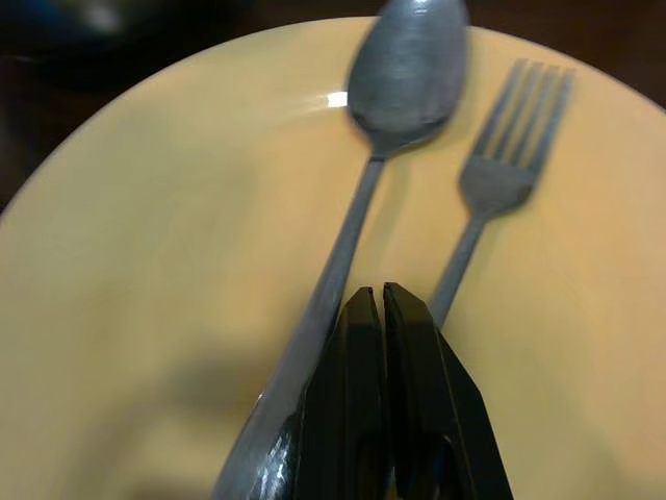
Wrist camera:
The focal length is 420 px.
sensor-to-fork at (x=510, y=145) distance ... 11.8 cm.
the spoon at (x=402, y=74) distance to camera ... 11.9 cm.
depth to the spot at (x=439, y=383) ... 7.2 cm.
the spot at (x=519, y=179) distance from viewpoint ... 11.8 cm.
